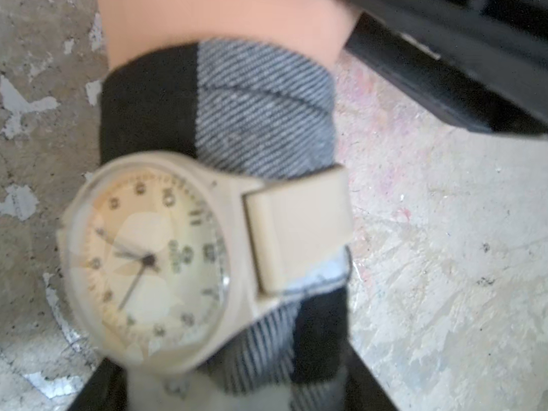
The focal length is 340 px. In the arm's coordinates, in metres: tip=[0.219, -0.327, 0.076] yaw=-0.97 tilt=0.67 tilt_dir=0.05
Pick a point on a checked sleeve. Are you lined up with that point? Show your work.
Checked sleeve: pixel (253, 102)
Spot straight below the gripper: (182, 285)
Error right in the image ≈ -0.010 m (measured parallel to the ground, though from here the point appears right of the landing spot)
Error up in the image ≈ 0.056 m
Image right, in the arm's axes = (cos(yaw), sin(yaw)) = (cos(-0.97), sin(-0.97)) = (0.565, -0.825)
Image up, in the arm's axes = (-sin(yaw), cos(yaw)) = (0.825, 0.565)
Move = error right × image right + error up × image up = -0.010 × (0.565, -0.825) + 0.056 × (0.825, 0.565) = (0.041, 0.040) m
Goal = tip + move = (0.219, -0.327) + (0.041, 0.040) = (0.260, -0.287) m
Distance to move = √(0.041² + 0.040²) = 0.057 m
Lined up (within 0.02 m)? 0.057 ≥ 0.02, so no
